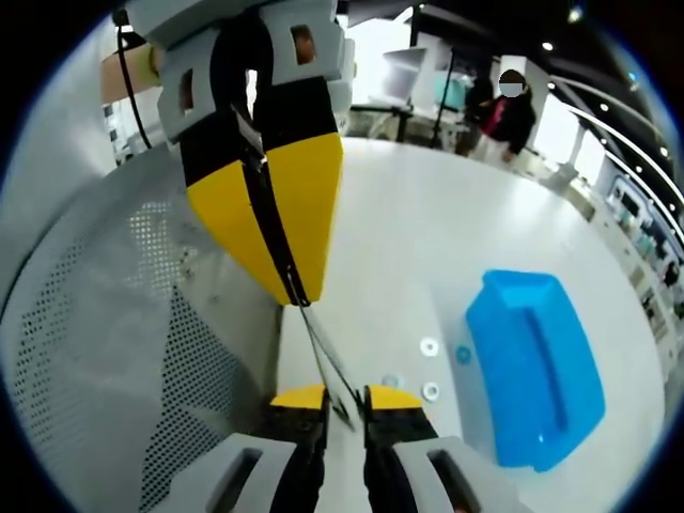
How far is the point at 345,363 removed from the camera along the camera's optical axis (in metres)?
0.162

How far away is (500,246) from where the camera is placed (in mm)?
285

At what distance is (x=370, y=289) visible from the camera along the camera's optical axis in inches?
8.33

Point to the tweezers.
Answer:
[321,346]

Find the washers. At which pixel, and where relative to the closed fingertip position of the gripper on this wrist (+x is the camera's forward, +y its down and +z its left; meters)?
(430, 346), offset (0.049, 0.000, -0.068)

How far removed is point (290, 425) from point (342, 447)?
0.289 feet

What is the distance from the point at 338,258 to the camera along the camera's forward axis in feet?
0.777

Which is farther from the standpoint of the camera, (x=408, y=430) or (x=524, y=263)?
(x=524, y=263)

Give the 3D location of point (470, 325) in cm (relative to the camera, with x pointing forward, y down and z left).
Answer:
(18.7, 4.9, -12.0)

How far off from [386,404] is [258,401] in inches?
4.57

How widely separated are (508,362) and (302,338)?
16.3cm

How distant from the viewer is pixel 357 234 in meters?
0.267

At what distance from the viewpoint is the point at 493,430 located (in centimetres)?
12.0

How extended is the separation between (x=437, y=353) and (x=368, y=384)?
0.066 m

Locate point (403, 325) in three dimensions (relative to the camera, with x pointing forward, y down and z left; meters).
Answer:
(0.188, 0.045, -0.051)

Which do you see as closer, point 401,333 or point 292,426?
point 292,426

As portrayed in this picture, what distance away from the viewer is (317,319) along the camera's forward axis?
185mm

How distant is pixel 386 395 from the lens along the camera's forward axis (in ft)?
0.292

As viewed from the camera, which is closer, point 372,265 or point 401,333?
point 401,333
